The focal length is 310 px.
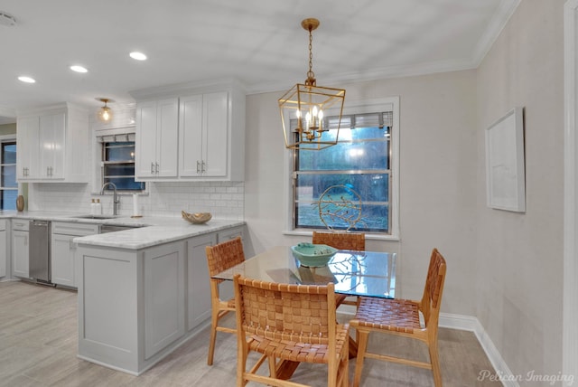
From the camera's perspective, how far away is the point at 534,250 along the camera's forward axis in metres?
1.73

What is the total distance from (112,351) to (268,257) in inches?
51.3

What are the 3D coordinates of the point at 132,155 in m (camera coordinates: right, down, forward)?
(-2.28, -0.54, 4.52)

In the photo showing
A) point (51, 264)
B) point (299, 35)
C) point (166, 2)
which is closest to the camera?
point (166, 2)

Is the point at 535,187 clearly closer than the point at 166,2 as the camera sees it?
Yes

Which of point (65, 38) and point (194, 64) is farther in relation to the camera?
point (194, 64)

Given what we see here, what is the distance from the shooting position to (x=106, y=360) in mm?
2283

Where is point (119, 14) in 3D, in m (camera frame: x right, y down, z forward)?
(-1.21, -1.27, 2.21)

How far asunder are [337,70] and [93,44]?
7.31ft

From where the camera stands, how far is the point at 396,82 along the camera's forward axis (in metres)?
3.15

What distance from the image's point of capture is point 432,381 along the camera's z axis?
7.07 feet

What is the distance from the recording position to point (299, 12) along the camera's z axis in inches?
85.4

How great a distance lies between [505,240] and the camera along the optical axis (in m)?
2.19

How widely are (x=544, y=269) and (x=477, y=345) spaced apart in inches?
54.1

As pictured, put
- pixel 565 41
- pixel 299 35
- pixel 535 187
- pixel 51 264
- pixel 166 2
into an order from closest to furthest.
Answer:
pixel 565 41 → pixel 535 187 → pixel 166 2 → pixel 299 35 → pixel 51 264

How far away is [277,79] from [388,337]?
9.31ft

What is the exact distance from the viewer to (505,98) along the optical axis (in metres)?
2.19

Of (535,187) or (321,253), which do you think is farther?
(321,253)

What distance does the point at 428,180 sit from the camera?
3.04 metres

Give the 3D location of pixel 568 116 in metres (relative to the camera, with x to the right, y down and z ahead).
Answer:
(1.22, -0.34, 1.36)

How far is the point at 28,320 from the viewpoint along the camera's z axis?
3043 mm

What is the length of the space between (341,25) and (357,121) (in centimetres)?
115

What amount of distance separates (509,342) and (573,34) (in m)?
1.84
